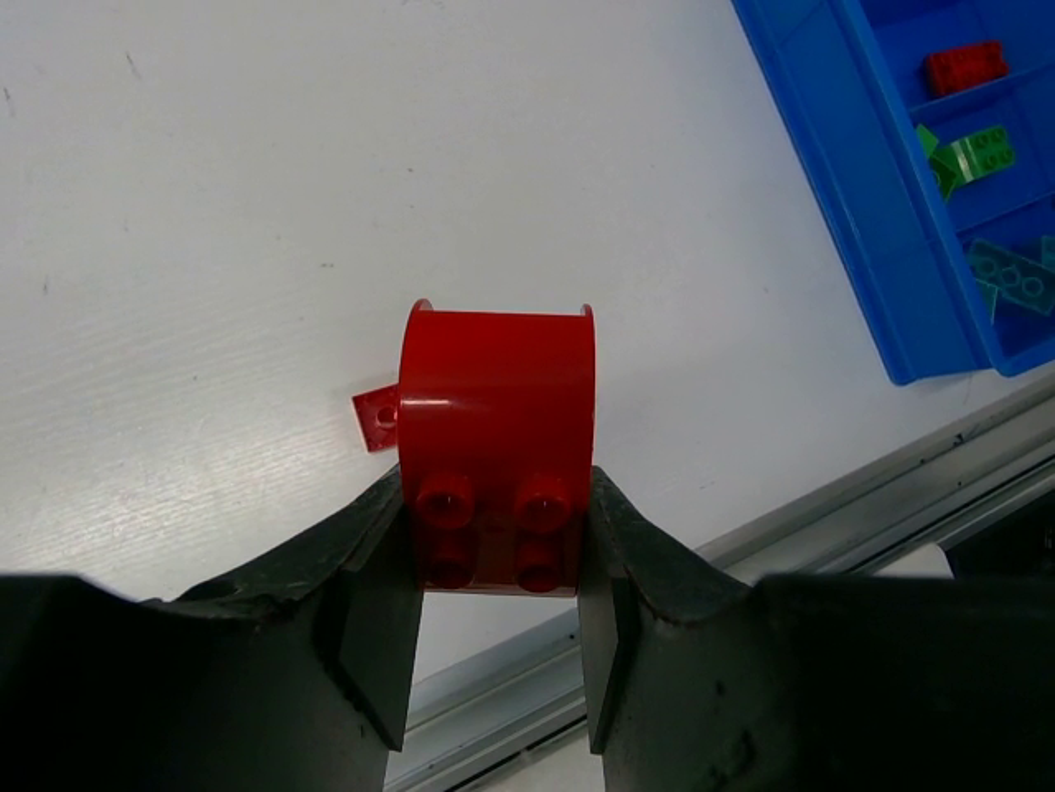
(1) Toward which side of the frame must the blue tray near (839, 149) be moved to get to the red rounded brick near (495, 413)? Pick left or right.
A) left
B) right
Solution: A)
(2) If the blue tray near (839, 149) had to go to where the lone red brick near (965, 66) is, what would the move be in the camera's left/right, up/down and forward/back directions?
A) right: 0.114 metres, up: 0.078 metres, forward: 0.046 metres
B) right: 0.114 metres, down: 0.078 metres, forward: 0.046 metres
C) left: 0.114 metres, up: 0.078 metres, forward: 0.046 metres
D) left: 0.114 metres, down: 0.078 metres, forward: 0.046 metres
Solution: A)
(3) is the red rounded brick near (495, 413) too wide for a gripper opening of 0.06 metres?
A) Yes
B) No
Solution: B)
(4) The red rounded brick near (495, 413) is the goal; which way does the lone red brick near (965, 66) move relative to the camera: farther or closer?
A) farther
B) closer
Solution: B)
